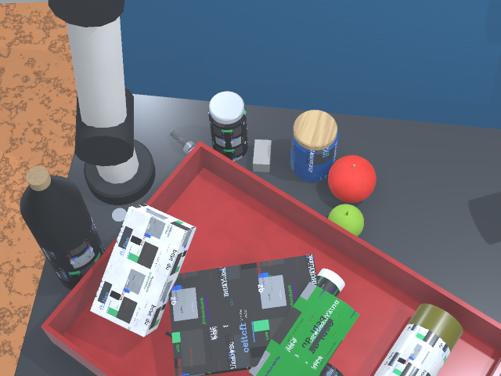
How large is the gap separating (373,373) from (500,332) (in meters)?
0.20

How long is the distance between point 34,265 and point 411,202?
130.3 cm

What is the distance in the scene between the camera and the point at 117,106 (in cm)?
127.0

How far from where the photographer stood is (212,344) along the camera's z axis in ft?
4.21

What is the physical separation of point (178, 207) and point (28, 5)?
164.6 centimetres

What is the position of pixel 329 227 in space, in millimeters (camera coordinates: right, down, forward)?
(126, 63, 1371)

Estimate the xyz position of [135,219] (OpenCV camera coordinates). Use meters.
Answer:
(-0.171, 0.047, 1.273)

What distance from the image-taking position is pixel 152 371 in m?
1.33

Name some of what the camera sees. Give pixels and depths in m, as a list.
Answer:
- jar (314, 145): 1.381 m
- coin (119, 215): 1.462 m

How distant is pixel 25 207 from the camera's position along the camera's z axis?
1.19 m

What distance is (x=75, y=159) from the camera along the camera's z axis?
1520mm

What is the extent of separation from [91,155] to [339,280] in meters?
0.44

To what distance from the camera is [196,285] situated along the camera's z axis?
51.89 inches

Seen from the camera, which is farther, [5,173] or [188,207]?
[5,173]

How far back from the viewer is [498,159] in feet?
4.91

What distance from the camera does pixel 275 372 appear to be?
1239 millimetres

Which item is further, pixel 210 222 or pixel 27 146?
pixel 27 146

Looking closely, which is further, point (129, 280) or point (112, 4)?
point (129, 280)
